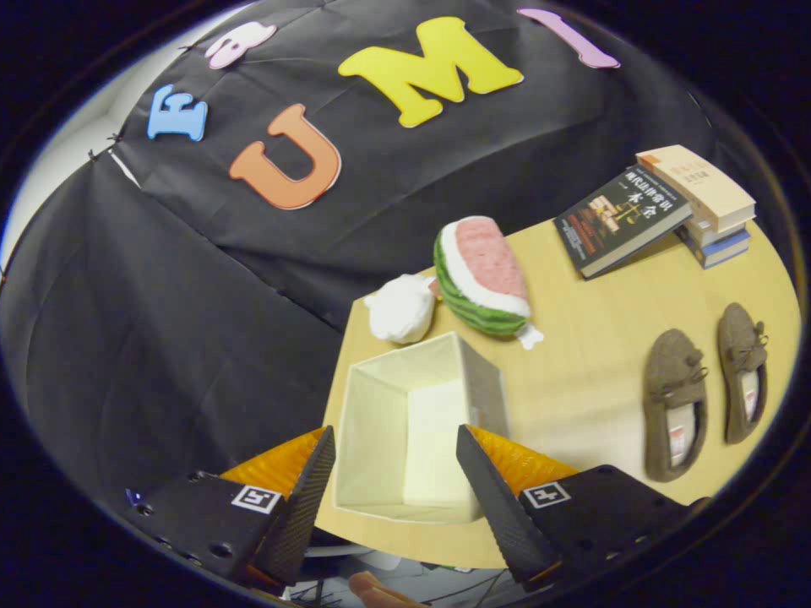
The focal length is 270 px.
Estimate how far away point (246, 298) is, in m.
0.863
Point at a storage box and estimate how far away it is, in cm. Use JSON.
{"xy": [483, 388], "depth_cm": 33.0}
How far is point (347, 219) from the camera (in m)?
0.759
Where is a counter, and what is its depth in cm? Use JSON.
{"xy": [597, 371], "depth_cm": 32.0}
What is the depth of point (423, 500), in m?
0.326
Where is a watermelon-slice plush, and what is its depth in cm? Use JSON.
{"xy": [483, 279], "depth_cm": 43.0}
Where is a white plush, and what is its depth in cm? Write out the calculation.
Location: (401, 308)
Endpoints: (367, 309), (434, 309)
Apparent span = 434 - 367 = 67 px
Actual span ~ 14.6 cm
Distance from the camera = focal length * actual span / apparent span = 270 * 14.6 / 67 = 58.8 cm
